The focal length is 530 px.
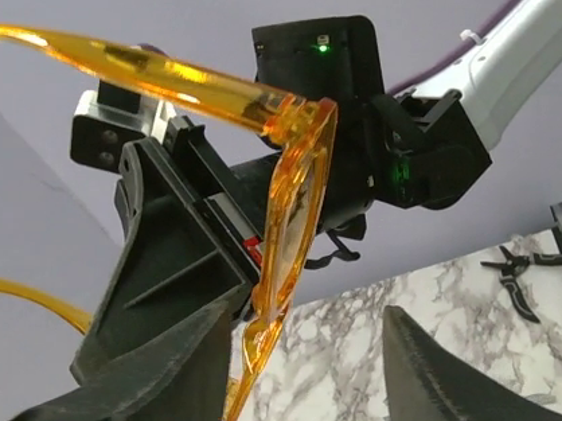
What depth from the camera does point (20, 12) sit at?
2.682 ft

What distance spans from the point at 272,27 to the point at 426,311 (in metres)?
0.602

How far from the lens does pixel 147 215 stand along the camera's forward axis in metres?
0.257

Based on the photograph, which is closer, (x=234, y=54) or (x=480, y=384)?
(x=480, y=384)

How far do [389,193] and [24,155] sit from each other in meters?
0.771

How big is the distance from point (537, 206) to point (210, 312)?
81.9 centimetres

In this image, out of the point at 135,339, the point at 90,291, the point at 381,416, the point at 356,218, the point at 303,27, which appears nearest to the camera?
the point at 135,339

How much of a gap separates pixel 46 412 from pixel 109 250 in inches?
38.26

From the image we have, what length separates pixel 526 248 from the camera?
2.604 feet

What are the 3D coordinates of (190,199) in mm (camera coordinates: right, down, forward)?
(-44, -5, 263)

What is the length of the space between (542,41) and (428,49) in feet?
1.258

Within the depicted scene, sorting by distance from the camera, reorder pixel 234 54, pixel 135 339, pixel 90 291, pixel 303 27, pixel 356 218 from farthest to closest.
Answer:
pixel 90 291 → pixel 234 54 → pixel 356 218 → pixel 303 27 → pixel 135 339

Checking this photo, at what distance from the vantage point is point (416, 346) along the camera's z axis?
106mm

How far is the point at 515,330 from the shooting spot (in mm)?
681

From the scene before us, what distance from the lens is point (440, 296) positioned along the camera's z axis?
81.2 centimetres

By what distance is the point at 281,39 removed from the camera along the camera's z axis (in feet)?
0.972

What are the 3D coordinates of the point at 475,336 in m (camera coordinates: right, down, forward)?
(0.274, 0.178, 0.709)

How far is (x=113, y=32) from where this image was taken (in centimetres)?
80.5

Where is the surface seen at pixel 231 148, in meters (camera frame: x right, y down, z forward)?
(-0.078, -0.099, 0.883)

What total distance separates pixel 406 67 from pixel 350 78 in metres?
0.481

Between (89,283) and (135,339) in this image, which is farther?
(89,283)

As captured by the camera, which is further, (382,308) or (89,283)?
(89,283)

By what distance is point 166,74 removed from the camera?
143 mm
